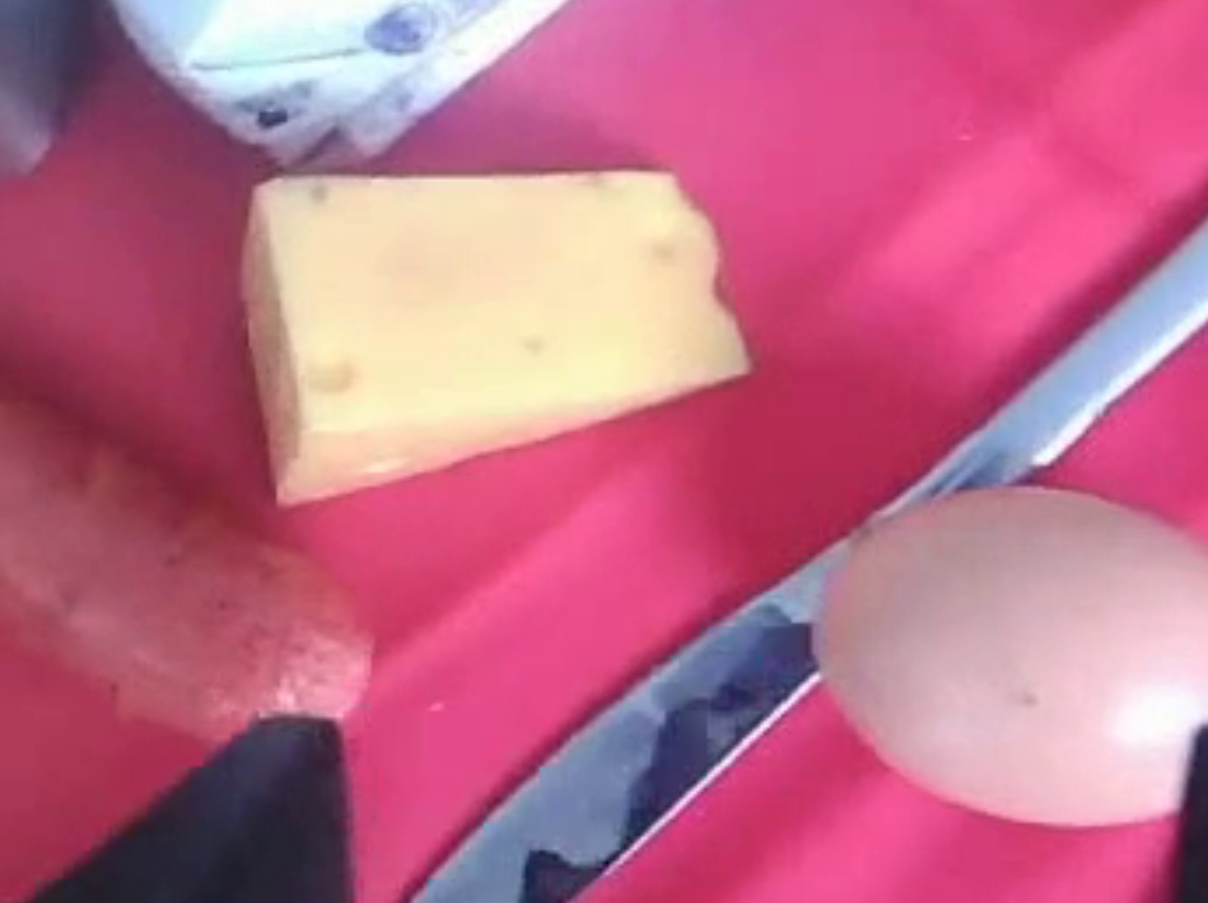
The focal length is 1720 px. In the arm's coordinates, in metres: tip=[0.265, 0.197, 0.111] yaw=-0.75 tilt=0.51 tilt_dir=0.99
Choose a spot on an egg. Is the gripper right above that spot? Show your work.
Egg: pixel (1052, 649)
Spot straight below the gripper: (828, 730)
Offset right in the picture ≈ 0.027 m
Offset up in the picture ≈ 0.013 m
Picture right, in the arm's axes = (cos(yaw), sin(yaw)) = (cos(-0.75), sin(-0.75)) = (0.732, -0.682)
Picture up, in the arm's axes = (-sin(yaw), cos(yaw)) = (0.682, 0.732)
Move = offset right × picture right + offset up × picture up = 0.027 × (0.732, -0.682) + 0.013 × (0.682, 0.732) = (0.029, -0.009) m
Goal = tip + move = (0.265, 0.197) + (0.029, -0.009) = (0.294, 0.188) m
Distance to move = √(0.029² + (-0.009)²) = 0.030 m
Lined up (within 0.02 m)? 0.030 ≥ 0.02, so no
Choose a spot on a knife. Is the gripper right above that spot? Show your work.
Knife: pixel (1052, 407)
Spot straight below the gripper: (828, 730)
Offset right in the picture ≈ 0.031 m
Offset up in the picture ≈ 0.046 m
Picture right, in the arm's axes = (cos(yaw), sin(yaw)) = (cos(-0.75), sin(-0.75)) = (0.732, -0.682)
Picture up, in the arm's axes = (-sin(yaw), cos(yaw)) = (0.682, 0.732)
Move = offset right × picture right + offset up × picture up = 0.031 × (0.732, -0.682) + 0.046 × (0.682, 0.732) = (0.054, 0.013) m
Goal = tip + move = (0.265, 0.197) + (0.054, 0.013) = (0.319, 0.210) m
Distance to move = √(0.054² + 0.013²) = 0.056 m
Lined up (within 0.02 m)? 0.056 ≥ 0.02, so no
